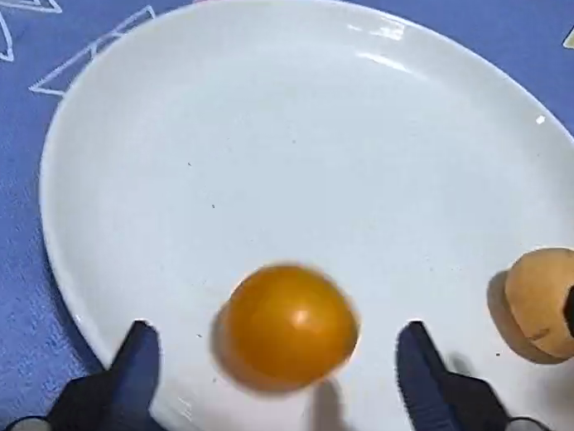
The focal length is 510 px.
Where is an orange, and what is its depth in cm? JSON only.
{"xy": [286, 325], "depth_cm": 13.7}
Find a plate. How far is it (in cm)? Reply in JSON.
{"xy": [235, 138], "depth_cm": 22.4}
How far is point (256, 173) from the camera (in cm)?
21.5
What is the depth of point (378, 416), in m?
0.16
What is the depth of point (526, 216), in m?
0.23
